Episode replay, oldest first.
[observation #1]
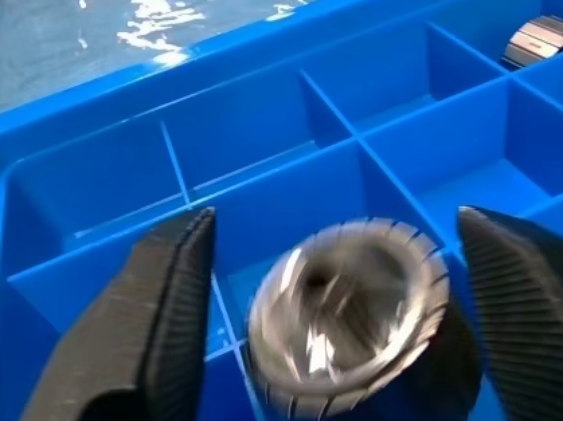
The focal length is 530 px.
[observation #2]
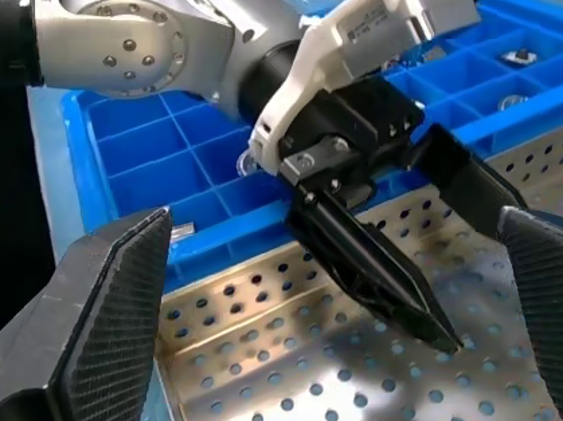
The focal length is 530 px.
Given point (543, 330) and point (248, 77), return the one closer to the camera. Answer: I'd say point (543, 330).
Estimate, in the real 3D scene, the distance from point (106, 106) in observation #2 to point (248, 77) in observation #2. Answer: My estimate is 209 mm.
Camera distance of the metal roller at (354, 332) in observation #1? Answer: 92 mm or so.
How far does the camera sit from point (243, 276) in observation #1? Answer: Point (243, 276) in observation #1 sits about 172 mm away.
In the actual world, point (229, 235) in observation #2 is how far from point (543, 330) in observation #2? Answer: About 170 mm apart.
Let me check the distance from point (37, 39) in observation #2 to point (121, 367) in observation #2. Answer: That's roughly 180 mm.
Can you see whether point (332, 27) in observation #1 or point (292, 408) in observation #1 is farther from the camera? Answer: That's point (332, 27) in observation #1.
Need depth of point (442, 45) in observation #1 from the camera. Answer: Roughly 195 mm.
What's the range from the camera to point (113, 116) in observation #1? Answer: 177 mm or so.
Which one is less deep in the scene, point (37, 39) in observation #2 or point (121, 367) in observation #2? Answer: Point (121, 367) in observation #2, I think.
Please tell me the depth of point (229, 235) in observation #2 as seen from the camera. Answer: Depth: 247 mm.
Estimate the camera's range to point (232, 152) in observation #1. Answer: Close to 197 mm.
